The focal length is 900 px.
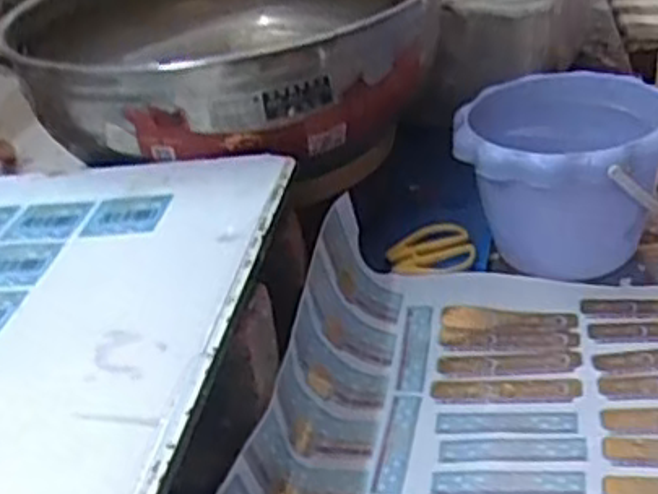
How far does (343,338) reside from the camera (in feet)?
1.939

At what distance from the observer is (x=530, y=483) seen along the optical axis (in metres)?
0.484

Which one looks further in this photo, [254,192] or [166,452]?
[254,192]

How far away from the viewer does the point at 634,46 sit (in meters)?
2.131

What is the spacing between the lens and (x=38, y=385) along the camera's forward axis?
41.6cm

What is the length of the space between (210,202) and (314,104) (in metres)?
0.095

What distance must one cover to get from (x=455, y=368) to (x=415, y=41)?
222 mm

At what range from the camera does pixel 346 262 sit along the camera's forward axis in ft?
2.031

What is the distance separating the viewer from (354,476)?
512 mm

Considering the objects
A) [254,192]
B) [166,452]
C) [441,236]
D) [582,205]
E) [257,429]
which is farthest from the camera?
[441,236]

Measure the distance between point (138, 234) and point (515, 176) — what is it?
0.241m

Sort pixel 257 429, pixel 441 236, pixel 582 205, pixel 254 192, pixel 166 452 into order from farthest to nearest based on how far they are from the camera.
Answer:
pixel 441 236 → pixel 582 205 → pixel 254 192 → pixel 257 429 → pixel 166 452

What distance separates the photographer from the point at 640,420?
0.513 meters

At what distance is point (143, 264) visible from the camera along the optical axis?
487mm

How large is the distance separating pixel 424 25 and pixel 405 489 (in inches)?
12.17

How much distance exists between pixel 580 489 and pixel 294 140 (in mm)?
282

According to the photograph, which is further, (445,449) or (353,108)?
(353,108)

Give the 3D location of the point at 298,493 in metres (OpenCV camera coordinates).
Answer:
(-0.017, 0.138, 0.505)

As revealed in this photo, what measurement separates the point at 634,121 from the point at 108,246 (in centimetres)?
39.7

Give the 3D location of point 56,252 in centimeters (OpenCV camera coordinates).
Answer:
(-15.3, 0.3, 52.3)

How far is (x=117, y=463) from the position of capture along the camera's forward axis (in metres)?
0.364

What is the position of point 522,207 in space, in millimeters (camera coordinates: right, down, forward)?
(132, -27, 611)

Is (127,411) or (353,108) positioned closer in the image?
(127,411)
